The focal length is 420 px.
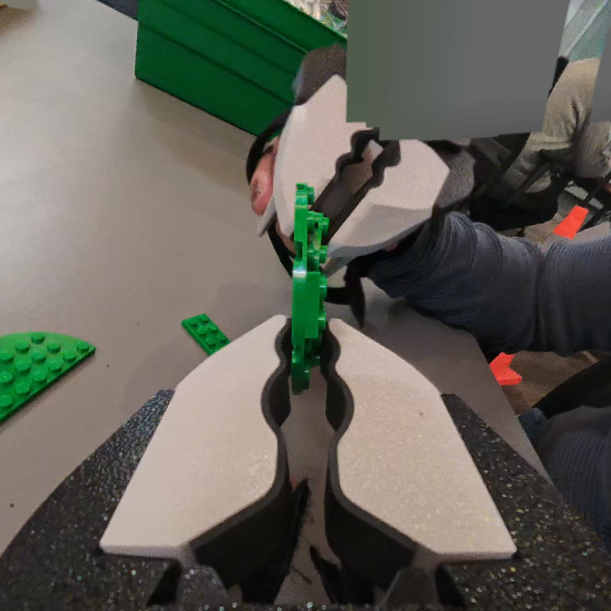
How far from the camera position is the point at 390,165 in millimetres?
175

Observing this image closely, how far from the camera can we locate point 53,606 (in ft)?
0.168

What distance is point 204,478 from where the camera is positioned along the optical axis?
7.1cm

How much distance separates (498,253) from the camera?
13.38 inches

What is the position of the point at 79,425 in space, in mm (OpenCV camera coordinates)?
(-91, 50, 162)

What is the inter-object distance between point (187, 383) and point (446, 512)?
61 mm

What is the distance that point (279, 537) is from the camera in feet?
0.232

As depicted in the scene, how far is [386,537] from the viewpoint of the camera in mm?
61

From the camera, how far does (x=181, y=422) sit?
83 mm

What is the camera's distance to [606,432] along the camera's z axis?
0.297 meters

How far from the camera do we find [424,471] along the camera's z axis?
0.239 feet

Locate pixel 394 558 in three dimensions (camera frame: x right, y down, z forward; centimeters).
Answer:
(1.4, 4.1, 6.2)

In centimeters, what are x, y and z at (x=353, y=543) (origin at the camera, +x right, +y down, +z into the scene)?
(0.8, 4.1, 6.7)
